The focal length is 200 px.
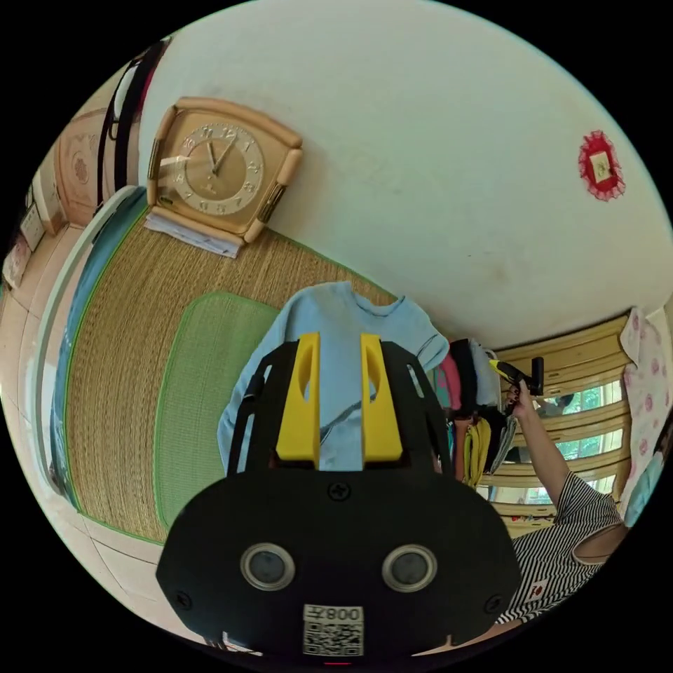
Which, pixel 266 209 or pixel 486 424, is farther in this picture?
pixel 486 424

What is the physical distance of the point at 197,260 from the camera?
0.469 meters

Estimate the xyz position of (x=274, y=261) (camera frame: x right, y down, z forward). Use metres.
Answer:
(-0.211, -0.269, 0.609)

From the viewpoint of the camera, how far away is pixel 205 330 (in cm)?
46.1

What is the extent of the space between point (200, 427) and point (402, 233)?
0.847m

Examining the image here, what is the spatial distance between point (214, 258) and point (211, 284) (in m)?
0.092

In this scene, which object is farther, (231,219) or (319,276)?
(319,276)

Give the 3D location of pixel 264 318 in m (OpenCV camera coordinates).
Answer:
(-0.217, -0.071, 0.561)

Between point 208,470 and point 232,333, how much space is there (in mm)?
379

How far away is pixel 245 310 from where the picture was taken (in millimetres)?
533

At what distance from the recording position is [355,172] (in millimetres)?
412

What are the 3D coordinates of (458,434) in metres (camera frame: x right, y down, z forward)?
(0.672, 0.508, 0.904)

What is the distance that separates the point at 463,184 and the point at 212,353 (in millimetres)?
839

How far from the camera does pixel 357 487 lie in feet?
0.158

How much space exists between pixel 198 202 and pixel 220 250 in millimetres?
171

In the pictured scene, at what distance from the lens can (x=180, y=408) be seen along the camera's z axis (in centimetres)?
38.7

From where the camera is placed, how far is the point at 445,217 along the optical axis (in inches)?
19.77

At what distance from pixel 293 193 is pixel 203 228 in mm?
293

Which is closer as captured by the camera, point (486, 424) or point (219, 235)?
point (219, 235)

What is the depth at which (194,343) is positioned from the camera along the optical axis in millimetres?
438

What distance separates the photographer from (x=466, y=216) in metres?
0.475
